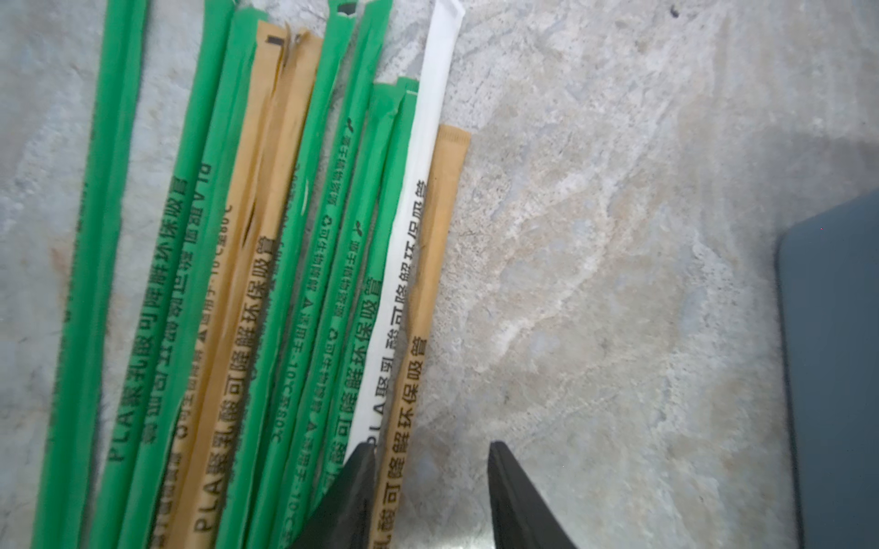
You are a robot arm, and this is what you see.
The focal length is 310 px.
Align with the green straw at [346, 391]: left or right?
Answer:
Should be left.
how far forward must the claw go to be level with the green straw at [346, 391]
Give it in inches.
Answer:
Roughly 0.6 in.
